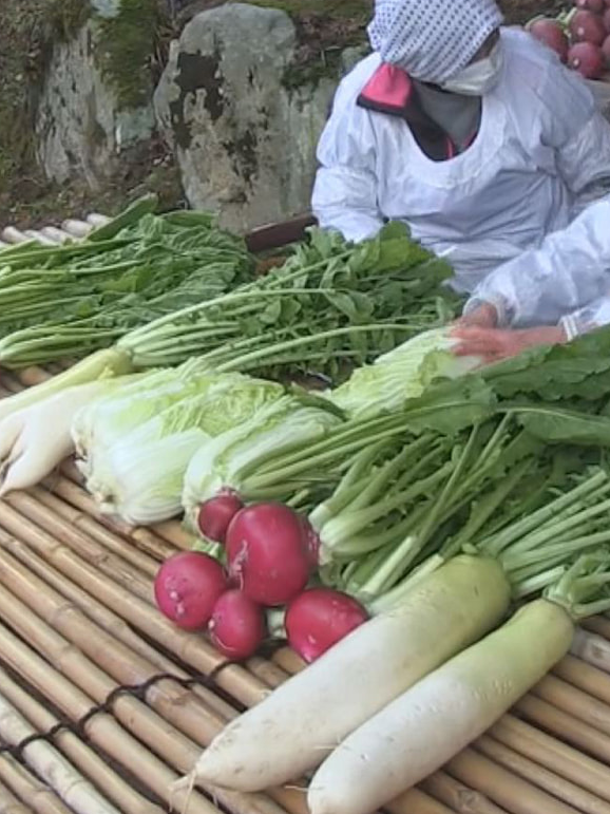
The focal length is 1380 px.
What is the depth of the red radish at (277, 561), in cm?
232.4
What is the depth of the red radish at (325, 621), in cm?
229.9
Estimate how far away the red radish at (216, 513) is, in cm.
249.9
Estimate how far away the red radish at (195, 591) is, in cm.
243.4
